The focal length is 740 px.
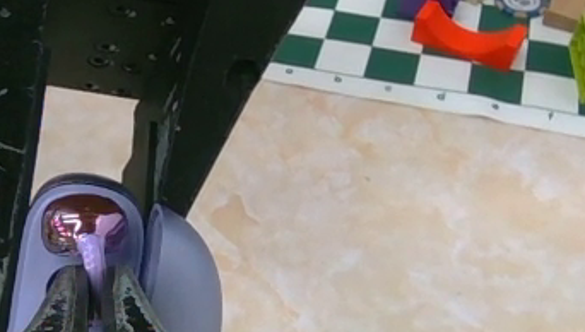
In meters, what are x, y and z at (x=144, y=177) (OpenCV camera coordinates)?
(-0.037, 0.003, 0.182)

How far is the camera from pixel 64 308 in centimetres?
11.1

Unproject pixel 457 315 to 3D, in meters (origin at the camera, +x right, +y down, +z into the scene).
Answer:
(0.093, 0.088, 0.465)

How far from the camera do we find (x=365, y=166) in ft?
1.761

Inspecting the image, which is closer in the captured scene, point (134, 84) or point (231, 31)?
point (231, 31)

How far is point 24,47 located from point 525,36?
504 millimetres

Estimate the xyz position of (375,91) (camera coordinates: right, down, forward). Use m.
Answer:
(0.058, -0.055, 0.583)

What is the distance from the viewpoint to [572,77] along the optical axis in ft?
1.974

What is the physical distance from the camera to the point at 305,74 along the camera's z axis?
0.593 meters

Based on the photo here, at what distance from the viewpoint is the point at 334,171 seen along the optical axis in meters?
0.532

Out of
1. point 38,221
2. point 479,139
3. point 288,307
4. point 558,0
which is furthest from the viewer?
point 558,0

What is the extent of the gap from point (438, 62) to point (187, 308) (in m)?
0.485

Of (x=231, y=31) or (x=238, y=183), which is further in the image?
(x=238, y=183)

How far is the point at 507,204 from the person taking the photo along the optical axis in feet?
1.712

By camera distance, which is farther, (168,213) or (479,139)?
(479,139)

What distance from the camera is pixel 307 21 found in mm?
634

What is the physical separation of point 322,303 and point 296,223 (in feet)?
0.200

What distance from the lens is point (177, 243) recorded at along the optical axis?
15.5 centimetres

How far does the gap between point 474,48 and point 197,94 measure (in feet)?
1.538

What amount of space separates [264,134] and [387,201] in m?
0.100

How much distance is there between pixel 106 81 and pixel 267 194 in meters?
0.319

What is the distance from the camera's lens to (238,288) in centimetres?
46.5

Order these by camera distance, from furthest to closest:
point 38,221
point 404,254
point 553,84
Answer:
point 553,84
point 404,254
point 38,221
